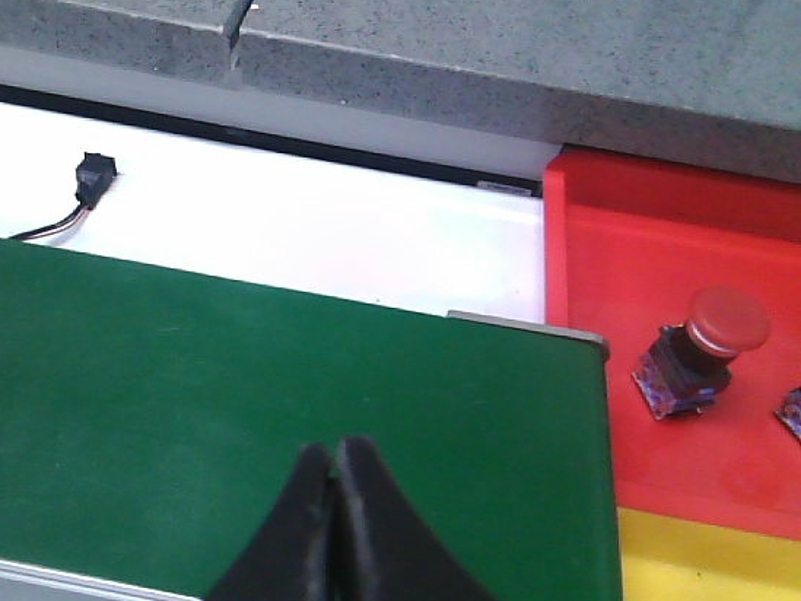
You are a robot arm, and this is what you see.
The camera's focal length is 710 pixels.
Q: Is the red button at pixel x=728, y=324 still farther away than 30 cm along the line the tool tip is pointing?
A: No
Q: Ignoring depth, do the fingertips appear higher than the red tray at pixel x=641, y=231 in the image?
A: No
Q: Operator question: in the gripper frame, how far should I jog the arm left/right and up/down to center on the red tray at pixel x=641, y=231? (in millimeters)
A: Right 205 mm, down 52 mm
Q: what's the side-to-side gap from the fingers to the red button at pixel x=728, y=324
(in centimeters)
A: Right 18.6 cm
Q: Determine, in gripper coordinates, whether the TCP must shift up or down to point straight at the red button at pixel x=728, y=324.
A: Down
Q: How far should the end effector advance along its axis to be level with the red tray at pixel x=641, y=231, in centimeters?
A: 36.0 cm
